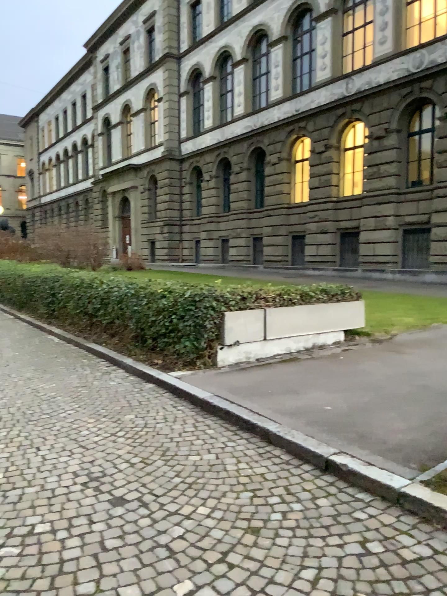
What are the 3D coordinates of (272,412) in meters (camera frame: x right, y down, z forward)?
(0.44, 1.07, 4.37)

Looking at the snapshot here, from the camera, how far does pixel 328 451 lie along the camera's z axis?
140 inches

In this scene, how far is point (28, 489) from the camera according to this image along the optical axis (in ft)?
10.5

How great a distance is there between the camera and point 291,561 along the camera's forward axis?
2.45 metres

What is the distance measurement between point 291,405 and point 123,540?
2284 millimetres

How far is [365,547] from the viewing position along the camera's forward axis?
2.56m

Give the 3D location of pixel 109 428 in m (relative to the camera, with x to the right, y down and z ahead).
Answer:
(-0.99, 1.20, 4.31)

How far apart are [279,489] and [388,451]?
0.88m

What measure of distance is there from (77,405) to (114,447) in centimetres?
120

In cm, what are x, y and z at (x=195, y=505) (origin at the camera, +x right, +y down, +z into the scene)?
(-16, 130, 299)

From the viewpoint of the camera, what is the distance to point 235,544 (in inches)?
102

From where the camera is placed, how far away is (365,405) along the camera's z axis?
4.48 metres

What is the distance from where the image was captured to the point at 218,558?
8.09 feet

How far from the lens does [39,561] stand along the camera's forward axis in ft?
8.04

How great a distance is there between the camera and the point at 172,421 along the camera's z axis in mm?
4535
